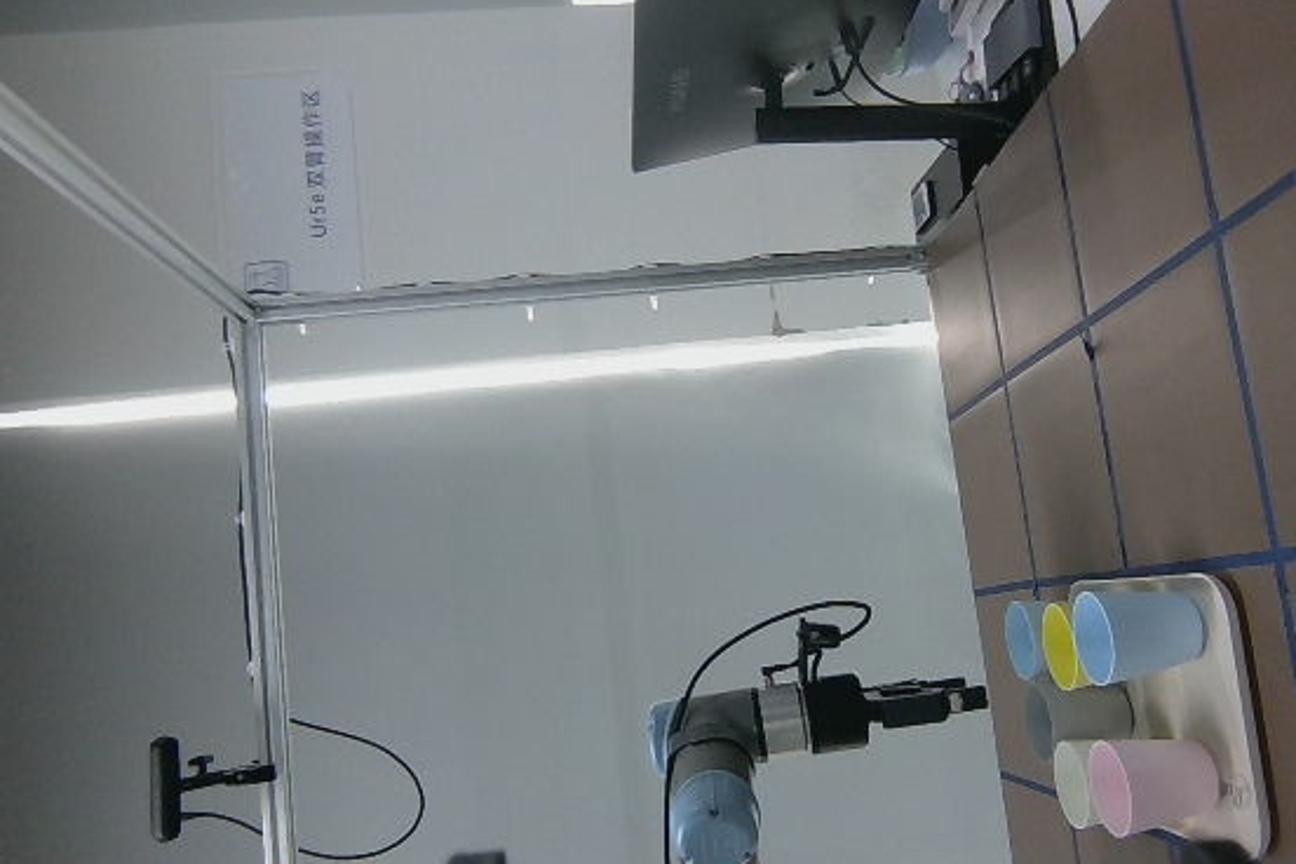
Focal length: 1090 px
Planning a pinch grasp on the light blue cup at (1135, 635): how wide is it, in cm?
about 7 cm
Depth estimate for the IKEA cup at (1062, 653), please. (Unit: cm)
about 98 cm
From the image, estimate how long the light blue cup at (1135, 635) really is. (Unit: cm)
about 10 cm
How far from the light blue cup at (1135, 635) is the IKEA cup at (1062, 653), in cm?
about 12 cm
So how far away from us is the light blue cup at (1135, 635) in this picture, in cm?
about 86 cm
